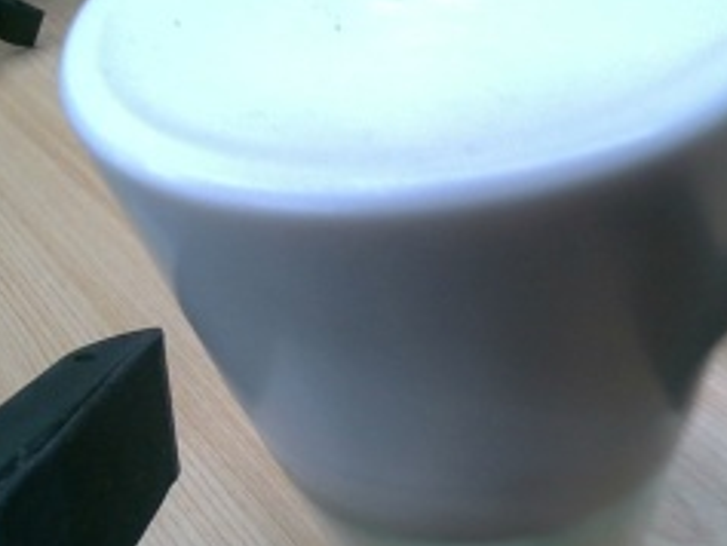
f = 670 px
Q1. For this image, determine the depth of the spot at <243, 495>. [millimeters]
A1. 159 mm.

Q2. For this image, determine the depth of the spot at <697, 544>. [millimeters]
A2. 127 mm.

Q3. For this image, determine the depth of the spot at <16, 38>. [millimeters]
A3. 378 mm.

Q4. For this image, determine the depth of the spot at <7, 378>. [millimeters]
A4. 211 mm.

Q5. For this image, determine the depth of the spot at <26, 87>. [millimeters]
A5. 344 mm.

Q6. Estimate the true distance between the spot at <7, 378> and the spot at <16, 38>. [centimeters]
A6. 24.4 cm.

